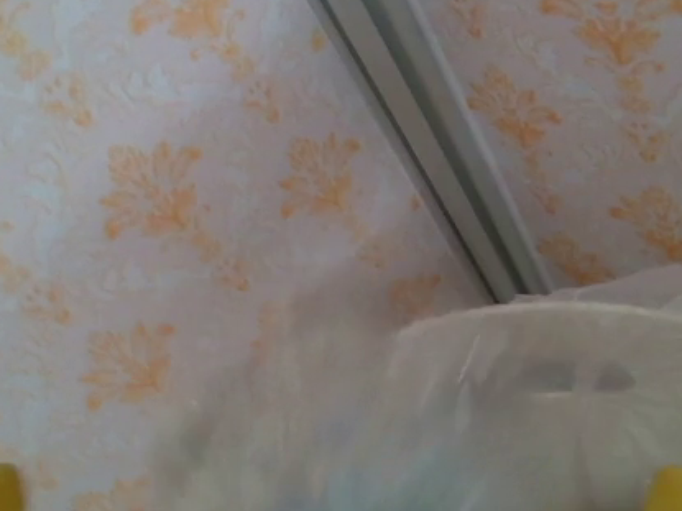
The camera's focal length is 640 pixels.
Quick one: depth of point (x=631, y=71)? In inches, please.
around 9.8 inches
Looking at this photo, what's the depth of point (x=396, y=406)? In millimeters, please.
around 264 millimeters
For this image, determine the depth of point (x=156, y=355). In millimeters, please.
around 340 millimeters
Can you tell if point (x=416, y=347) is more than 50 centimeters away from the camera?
no
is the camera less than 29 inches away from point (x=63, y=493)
yes
